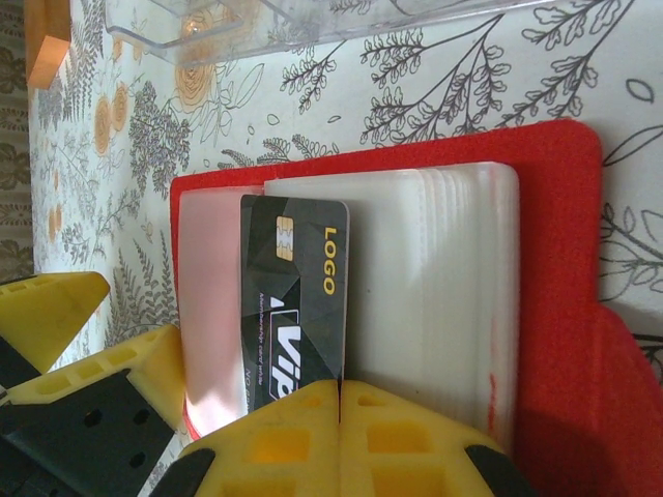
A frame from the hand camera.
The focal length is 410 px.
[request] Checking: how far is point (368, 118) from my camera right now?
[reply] 0.102 metres
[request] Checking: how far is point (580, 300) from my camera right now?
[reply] 0.066 metres
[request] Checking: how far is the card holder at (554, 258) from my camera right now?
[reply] 0.068 metres
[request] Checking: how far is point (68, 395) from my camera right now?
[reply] 0.134 metres
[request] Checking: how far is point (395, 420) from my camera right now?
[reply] 0.072 metres
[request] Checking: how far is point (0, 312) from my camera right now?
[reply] 0.210 metres
